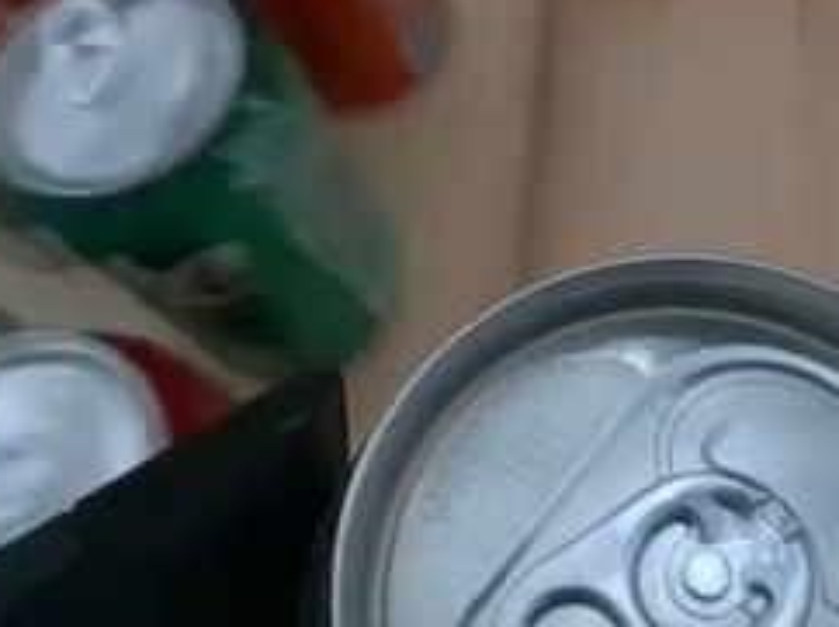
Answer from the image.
Operator: If you covered the half of the photo that does show the silver can @ (695, 625), which half would stay visible, right or left?
Robot: Left
Operator: Which arrow key, right or left, moves a cursor on this image from the silver-topped can @ (150, 126) toward the silver can @ (695, 625)?
Robot: Right
Operator: After applying np.flipud to the image, which would appear lower, the silver can @ (695, 625) or the silver-topped can @ (150, 126)?
Robot: The silver-topped can
